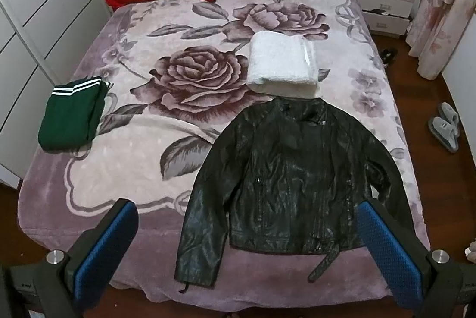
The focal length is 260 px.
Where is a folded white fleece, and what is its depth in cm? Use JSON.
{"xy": [283, 64], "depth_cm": 88.6}
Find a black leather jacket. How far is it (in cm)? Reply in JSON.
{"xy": [288, 179], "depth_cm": 73.6}
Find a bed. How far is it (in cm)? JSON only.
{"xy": [125, 174], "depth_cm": 76.5}
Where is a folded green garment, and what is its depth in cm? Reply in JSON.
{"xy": [72, 116], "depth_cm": 84.7}
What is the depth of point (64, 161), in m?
0.798
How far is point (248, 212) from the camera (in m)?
0.682
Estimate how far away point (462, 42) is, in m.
1.214
